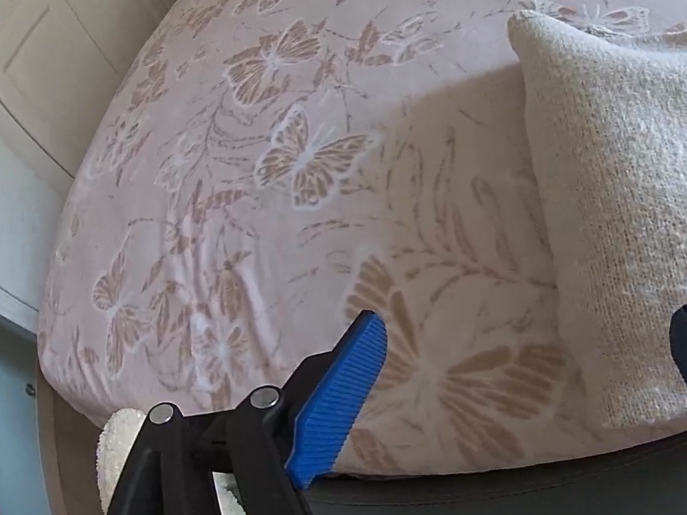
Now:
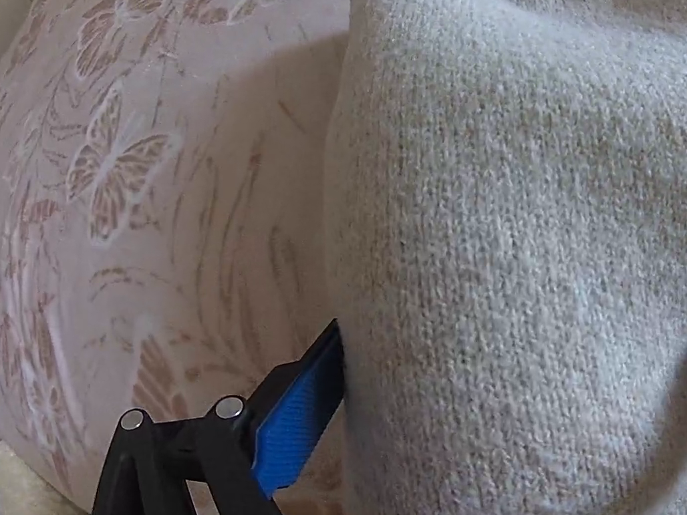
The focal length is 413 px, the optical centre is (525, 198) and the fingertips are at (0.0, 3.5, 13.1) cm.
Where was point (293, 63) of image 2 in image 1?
[460, 87]
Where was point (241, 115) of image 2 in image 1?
[429, 118]
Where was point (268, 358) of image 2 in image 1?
[478, 251]
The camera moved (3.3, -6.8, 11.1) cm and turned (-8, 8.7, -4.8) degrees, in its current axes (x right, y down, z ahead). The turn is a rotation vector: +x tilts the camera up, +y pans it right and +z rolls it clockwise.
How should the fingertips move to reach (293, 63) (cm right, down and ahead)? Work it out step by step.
In image 1: (460, 87)
Lens distortion: too large to triangulate
Estimated depth ≈ 18.2 cm
Right of the camera ≈ -12.1 cm
Down from the camera ≈ -7.1 cm
From the fingertips = (right, down, depth) - fingertips = (-12.1, -7.1, 18.2) - (0.0, 3.5, 13.1) = (-12.1, -10.6, 5.1) cm
Between the fingers? no
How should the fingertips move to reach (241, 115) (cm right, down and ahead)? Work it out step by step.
In image 1: (429, 118)
Lens distortion: too large to triangulate
Estimated depth ≈ 16.7 cm
Right of the camera ≈ -14.1 cm
Down from the camera ≈ -4.2 cm
From the fingertips = (right, down, depth) - fingertips = (-14.1, -4.2, 16.7) - (0.0, 3.5, 13.1) = (-14.1, -7.7, 3.6) cm
Between the fingers? no
